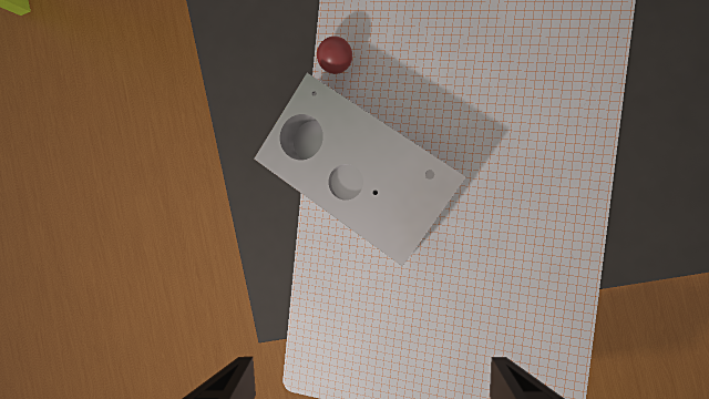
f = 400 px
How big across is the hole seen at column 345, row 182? 0.037 metres
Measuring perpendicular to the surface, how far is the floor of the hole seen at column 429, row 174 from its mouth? 0.007 metres
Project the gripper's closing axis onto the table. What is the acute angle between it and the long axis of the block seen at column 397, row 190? 35 deg
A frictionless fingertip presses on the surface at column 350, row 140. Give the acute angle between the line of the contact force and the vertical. 0 deg
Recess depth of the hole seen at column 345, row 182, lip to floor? 0.010 metres
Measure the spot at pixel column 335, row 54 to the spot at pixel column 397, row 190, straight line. 0.160 metres
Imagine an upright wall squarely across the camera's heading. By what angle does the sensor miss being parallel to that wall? 77 deg
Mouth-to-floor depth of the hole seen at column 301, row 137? 0.039 metres
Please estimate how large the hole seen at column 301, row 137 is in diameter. 0.048 metres
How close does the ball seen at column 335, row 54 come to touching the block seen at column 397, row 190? 0.014 metres
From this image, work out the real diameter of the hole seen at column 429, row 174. 0.009 metres
